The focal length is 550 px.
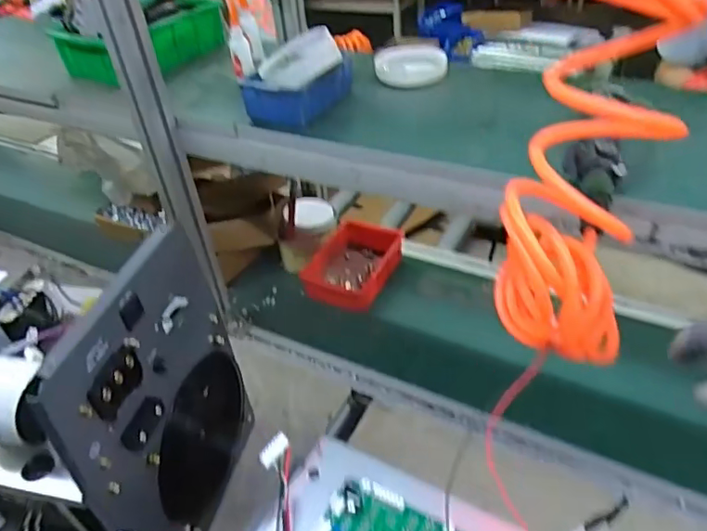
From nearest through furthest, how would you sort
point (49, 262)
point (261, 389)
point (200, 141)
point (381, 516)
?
point (381, 516)
point (200, 141)
point (261, 389)
point (49, 262)

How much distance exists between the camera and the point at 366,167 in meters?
0.656

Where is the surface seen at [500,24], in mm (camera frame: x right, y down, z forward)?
(486, -796, 1812)

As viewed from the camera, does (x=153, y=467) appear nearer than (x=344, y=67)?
Yes

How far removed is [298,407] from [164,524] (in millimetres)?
283

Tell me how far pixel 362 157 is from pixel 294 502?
1.273ft

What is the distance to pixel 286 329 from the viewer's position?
3.157 feet

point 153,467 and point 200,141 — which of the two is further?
point 200,141

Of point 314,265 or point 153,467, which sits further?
point 314,265

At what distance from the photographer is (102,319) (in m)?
0.474

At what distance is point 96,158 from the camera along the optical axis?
43.06 inches

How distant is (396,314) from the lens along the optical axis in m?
0.904

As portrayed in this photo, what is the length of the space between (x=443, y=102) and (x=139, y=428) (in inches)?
20.82

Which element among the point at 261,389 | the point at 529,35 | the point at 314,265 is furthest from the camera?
the point at 529,35

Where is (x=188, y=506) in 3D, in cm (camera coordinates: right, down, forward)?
(-19.6, 28.6, 65.1)

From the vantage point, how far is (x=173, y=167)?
775 mm

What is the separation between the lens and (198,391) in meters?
0.642

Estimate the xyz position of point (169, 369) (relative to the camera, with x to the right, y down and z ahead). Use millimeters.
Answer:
(-195, 110, 580)

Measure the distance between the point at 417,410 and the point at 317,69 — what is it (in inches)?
19.75

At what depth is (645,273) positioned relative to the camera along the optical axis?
37.38 inches

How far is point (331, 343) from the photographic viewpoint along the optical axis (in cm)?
92.9

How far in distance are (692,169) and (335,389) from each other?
0.565m

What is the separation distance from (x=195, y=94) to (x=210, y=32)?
0.751 ft
